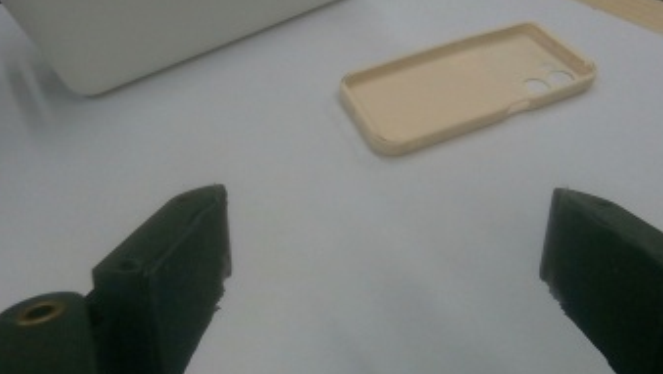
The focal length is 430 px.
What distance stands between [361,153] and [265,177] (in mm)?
61

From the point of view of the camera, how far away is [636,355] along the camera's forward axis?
0.230 feet

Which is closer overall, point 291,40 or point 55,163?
point 55,163

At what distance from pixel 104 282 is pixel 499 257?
19.1 centimetres

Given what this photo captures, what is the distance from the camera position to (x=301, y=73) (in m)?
0.32

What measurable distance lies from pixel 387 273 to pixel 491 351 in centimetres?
5.9

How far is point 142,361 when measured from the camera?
0.224 ft

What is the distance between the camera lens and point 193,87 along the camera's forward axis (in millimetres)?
323

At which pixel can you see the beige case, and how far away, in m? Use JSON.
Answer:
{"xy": [461, 87], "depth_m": 0.296}

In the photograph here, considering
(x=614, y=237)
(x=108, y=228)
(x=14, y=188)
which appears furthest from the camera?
(x=14, y=188)

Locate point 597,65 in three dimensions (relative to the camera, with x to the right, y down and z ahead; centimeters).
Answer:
(19.4, -8.9, 30.1)

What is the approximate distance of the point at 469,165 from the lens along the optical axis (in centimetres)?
25.2

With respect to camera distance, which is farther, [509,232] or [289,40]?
[289,40]

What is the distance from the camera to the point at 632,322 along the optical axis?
0.231 ft

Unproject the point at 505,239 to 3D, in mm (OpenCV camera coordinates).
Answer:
(91, 28, 219)

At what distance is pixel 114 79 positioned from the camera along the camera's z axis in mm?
320

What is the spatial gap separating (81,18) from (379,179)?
221 millimetres

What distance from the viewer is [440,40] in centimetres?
33.6
